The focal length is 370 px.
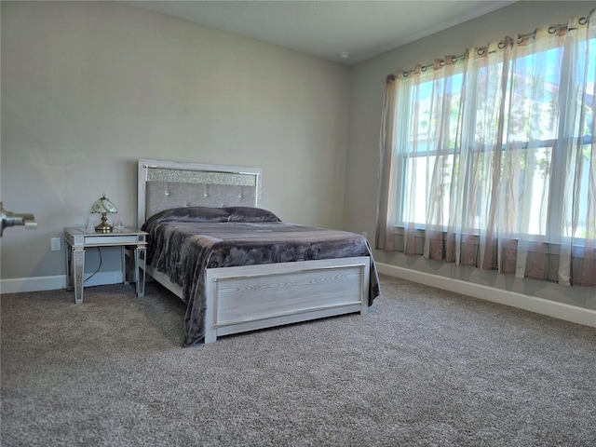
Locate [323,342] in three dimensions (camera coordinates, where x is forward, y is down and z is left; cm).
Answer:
(231, 74, -16)

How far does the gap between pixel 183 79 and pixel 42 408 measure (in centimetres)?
327

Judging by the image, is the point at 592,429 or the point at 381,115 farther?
the point at 381,115

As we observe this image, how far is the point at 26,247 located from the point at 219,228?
5.65ft

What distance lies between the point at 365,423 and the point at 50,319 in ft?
7.23

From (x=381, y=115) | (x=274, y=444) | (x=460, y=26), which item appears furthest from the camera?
(x=381, y=115)

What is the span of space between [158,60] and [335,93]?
2.31m

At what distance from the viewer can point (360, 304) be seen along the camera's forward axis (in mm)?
2883

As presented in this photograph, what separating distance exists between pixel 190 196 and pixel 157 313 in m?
1.45

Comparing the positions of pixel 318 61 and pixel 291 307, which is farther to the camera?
pixel 318 61

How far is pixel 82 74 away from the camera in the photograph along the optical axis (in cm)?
337

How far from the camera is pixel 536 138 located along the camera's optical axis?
3039 mm

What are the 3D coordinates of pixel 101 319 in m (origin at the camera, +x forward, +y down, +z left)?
(2.56, 0.66, 1.36)

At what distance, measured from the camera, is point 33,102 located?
3178mm

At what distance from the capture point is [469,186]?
3.52 meters

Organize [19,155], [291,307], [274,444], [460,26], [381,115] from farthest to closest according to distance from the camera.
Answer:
[381,115] → [460,26] → [19,155] → [291,307] → [274,444]

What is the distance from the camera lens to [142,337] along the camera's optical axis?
2266 mm

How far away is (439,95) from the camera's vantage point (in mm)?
3824

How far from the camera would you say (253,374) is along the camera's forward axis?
1.84 metres

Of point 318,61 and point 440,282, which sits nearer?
point 440,282

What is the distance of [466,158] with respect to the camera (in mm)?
3557

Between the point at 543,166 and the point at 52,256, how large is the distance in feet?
14.0

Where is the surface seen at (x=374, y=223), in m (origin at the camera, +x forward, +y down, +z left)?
(4.71, -0.01, -0.98)
